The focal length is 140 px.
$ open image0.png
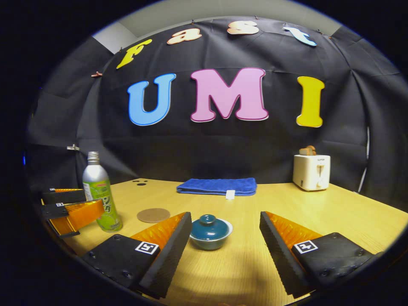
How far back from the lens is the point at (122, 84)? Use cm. 73.0
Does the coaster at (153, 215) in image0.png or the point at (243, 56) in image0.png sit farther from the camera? point at (243, 56) in image0.png
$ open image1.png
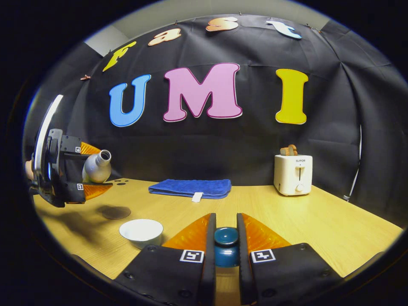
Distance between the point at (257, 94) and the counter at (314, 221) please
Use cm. 59.7
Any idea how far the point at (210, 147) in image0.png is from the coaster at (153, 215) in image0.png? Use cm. 47.9
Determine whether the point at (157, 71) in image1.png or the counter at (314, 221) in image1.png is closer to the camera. counter at (314, 221) in image1.png
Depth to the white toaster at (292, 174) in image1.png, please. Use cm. 39.5
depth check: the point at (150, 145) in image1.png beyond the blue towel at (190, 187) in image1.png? Yes
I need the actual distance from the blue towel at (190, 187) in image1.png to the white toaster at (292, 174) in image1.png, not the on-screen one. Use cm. 42.3
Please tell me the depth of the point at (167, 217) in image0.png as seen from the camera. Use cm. 33.2
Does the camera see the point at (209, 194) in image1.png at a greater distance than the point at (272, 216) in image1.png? Yes
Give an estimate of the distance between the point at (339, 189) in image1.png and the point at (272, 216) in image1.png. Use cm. 50.2
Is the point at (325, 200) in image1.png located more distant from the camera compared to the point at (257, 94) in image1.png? No
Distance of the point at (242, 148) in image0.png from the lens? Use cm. 67.1
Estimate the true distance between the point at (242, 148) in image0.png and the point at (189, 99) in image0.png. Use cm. 41.0
